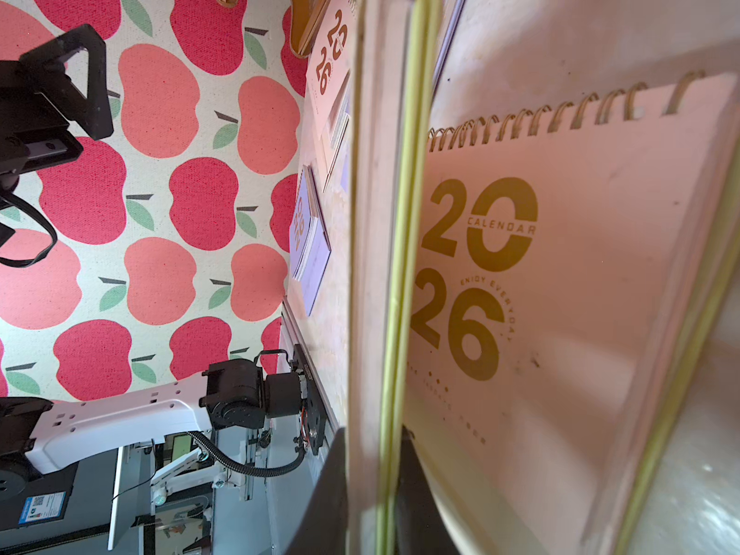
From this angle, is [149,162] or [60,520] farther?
[60,520]

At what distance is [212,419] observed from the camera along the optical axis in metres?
0.423

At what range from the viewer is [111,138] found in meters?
0.577

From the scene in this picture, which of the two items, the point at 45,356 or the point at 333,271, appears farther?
the point at 45,356

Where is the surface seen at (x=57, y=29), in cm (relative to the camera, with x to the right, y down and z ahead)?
(-52.9, -39.0, 50.8)

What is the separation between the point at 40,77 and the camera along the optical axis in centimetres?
22.6

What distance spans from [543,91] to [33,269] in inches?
33.50

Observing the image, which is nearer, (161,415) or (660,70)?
(660,70)

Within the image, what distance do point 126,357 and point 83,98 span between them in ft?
2.053

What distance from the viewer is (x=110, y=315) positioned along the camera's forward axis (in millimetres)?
658

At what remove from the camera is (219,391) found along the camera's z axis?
1.374 ft

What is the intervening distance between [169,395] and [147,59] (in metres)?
0.572

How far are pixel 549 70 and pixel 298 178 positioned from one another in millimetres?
590

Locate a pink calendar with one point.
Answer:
(545, 287)

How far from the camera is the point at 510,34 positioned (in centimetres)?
15.6

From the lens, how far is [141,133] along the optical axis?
23.39 inches

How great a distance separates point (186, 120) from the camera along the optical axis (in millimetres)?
619

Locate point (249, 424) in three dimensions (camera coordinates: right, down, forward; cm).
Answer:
(-17.3, 19.5, 44.4)
